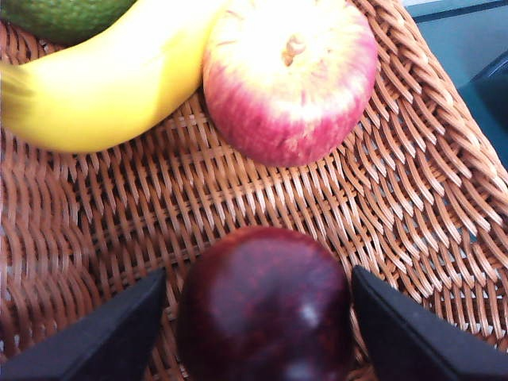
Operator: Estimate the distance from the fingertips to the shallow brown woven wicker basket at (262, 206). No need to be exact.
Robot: 6 cm.
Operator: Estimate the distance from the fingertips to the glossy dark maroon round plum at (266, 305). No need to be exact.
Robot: 2 cm.
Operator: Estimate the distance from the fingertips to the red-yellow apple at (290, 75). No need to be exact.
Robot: 7 cm.
